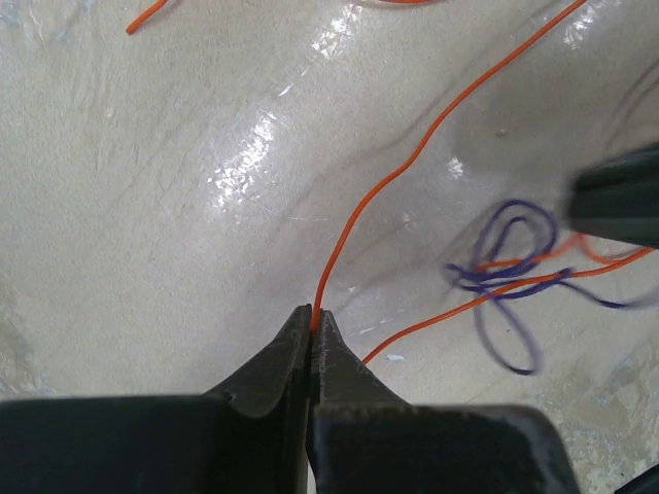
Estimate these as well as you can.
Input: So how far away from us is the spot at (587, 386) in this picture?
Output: Roughly 186 millimeters from the viewpoint.
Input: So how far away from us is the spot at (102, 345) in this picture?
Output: Roughly 192 millimeters from the viewpoint.
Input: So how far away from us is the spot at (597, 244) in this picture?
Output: Roughly 162 millimeters from the viewpoint.
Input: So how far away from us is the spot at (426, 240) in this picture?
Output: Roughly 165 millimeters from the viewpoint.
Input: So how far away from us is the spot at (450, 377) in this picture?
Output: Roughly 188 millimeters from the viewpoint.
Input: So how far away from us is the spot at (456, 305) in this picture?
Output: Roughly 175 millimeters from the viewpoint.
